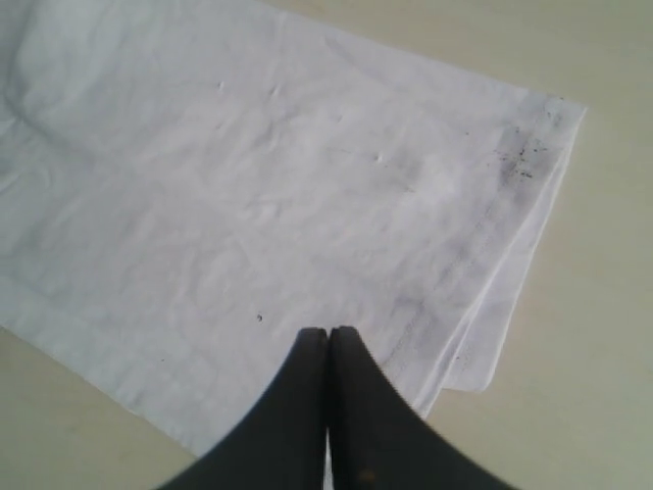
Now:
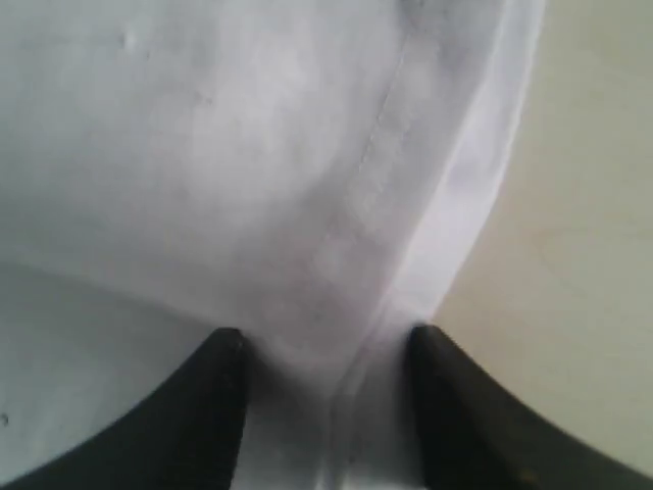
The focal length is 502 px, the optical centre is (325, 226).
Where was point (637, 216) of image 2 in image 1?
[541, 306]
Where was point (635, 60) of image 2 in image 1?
[544, 243]
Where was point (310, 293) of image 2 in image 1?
[395, 314]
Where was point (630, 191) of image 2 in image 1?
[539, 295]
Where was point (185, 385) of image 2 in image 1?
on the gripper
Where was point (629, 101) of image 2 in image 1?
[541, 259]
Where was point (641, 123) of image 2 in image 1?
[545, 268]
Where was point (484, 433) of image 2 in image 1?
on the gripper
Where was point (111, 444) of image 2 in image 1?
on the gripper
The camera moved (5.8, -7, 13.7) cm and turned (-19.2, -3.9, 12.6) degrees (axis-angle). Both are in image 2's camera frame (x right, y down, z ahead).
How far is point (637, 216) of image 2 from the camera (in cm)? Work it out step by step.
In image 1: (541, 306)
Lens distortion: small
Corrected for the turn = (541, 306) rotated by (19.2, 3.9, -12.6) degrees = (581, 81)
Parallax in y = 81 - 216 = -135 px
Pixels from centre = 81 - 226 = -145 px
Depth = (focal length * move down - pixels from centre * move ahead) / parallax = (502 * (-7) - (-145) * 13.7) / (-135) = (-3514 - (-1986.5)) / (-135) = -1527.5 / (-135) = 11.3 cm
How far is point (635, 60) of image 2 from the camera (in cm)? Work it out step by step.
In image 1: (544, 243)
Lens distortion: small
Corrected for the turn = (544, 243) rotated by (19.2, 3.9, -12.6) degrees = (581, 10)
Parallax in x = 581 - 635 = -54 px
Pixels from centre = 581 - 325 = 256 px
Depth = (focal length * move right - pixels from centre * move ahead) / parallax = (502 * 5.8 - 256 * 13.7) / (-54) = (2911.6 - 3507.2) / (-54) = -595.6 / (-54) = 11.0 cm
